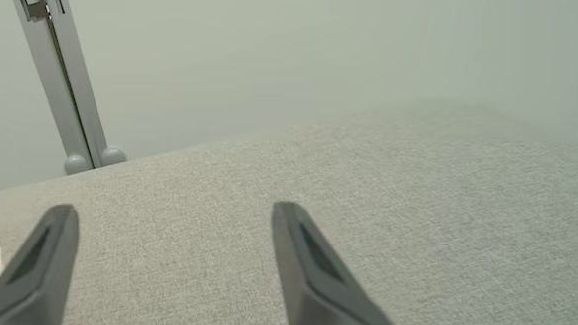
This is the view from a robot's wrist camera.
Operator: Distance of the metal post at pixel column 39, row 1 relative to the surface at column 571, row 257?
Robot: about 68.1 centimetres
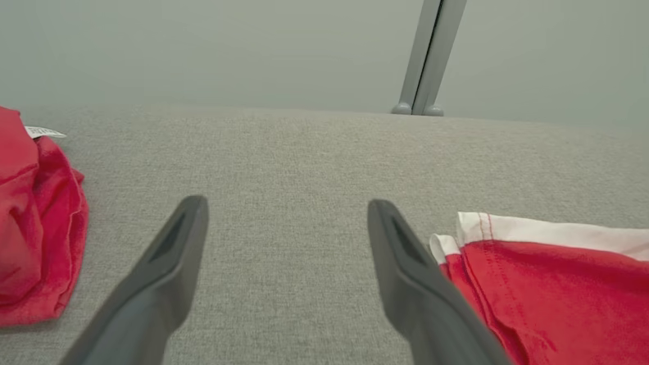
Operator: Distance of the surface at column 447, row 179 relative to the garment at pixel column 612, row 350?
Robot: about 16.2 centimetres
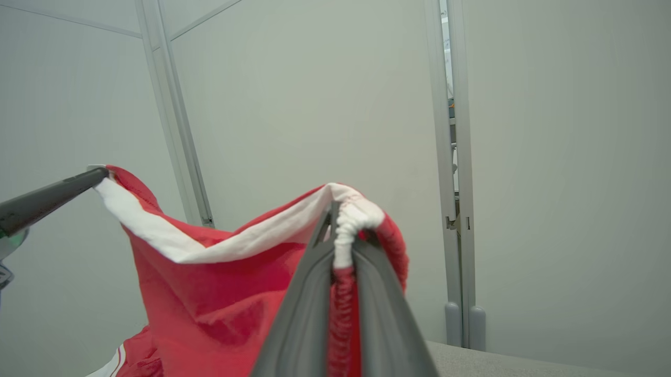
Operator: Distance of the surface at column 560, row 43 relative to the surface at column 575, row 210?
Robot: about 35.6 centimetres
